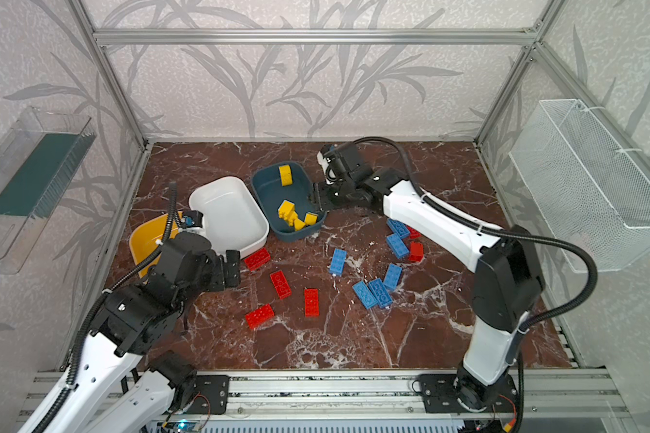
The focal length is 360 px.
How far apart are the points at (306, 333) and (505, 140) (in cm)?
87.9
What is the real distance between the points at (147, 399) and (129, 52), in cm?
86.3
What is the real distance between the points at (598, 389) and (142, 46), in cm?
137.8
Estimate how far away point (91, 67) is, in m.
0.991
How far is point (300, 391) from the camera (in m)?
0.762
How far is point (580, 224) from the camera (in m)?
0.806
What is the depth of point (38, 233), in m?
0.626
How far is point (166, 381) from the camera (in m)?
0.634
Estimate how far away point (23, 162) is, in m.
0.740
